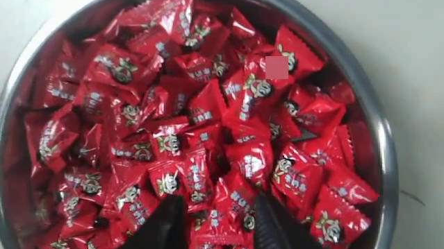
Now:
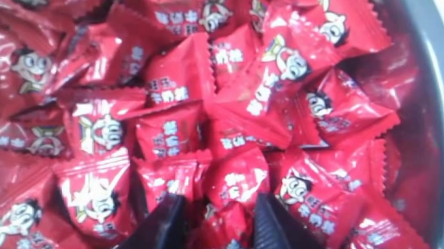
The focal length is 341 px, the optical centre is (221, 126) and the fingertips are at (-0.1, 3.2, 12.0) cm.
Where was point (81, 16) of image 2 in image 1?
[150, 83]
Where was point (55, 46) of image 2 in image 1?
[139, 100]
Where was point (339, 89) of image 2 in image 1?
[305, 96]
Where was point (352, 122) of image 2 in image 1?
[317, 116]
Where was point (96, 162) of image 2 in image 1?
[167, 161]
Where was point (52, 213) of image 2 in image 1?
[146, 190]
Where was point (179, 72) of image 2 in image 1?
[205, 103]
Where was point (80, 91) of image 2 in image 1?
[155, 122]
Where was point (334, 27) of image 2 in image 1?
[289, 60]
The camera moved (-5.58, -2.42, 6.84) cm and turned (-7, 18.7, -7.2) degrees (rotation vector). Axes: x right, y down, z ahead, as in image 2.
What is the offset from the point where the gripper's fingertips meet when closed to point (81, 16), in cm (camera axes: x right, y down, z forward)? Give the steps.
Same point in image 1: (150, 83)
Lens distortion: small
Without the rotation = (150, 83) rotated by (7, -18.7, 7.2) degrees = (27, 13)
Parallax in x = 27 - 81 = -54 px
Pixels from centre = 27 - 221 = -194 px
Depth = (focal length * move right - pixels from centre * move ahead) / parallax = (341 * (-5.58) - (-194) * 6.84) / (-54) = (-1902.78 - (-1326.96)) / (-54) = -575.82 / (-54) = 10.7 cm
Right of the camera = (x - centre x) * depth / focal length = (81 - 221) * 10.7 / 341 = -4.4 cm
Down from the camera = (y - centre y) * depth / focal length = (16 - 126) * 10.7 / 341 = -3.5 cm
From the fingertips = (right, down, depth) - fingertips = (-4.4, -3.5, 10.7) - (-0.1, 3.2, 12.0) = (-4.3, -6.7, -1.3) cm
Between the fingers? no
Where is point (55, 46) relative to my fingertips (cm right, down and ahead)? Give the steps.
Same point in image 1: (139, 100)
Lens distortion: small
Without the rotation = (139, 100) rotated by (7, -18.7, 7.2) degrees = (11, 30)
Parallax in x = 11 - 55 = -44 px
Pixels from centre = 11 - 221 = -210 px
Depth = (focal length * move right - pixels from centre * move ahead) / parallax = (341 * (-5.58) - (-210) * 6.84) / (-44) = (-1902.78 - (-1436.4)) / (-44) = -466.38 / (-44) = 10.6 cm
Right of the camera = (x - centre x) * depth / focal length = (55 - 221) * 10.6 / 341 = -5.2 cm
Down from the camera = (y - centre y) * depth / focal length = (46 - 126) * 10.6 / 341 = -2.5 cm
From the fingertips = (right, down, depth) - fingertips = (-5.2, -2.5, 10.6) - (-0.1, 3.2, 12.0) = (-5.1, -5.7, -1.4) cm
Between the fingers? no
